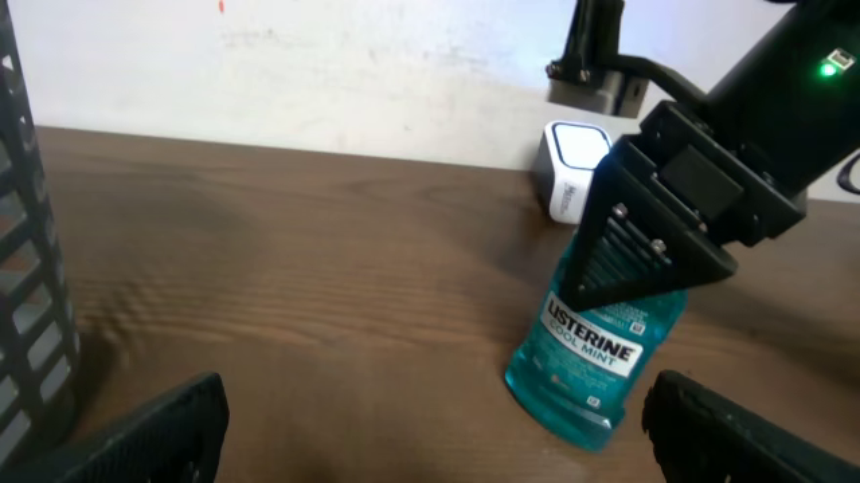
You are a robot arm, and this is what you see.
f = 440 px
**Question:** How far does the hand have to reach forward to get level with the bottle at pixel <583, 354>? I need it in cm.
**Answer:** 12 cm

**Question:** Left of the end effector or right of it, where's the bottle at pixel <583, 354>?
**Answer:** right

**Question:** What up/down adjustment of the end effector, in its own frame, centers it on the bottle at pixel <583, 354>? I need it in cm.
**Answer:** 9 cm down

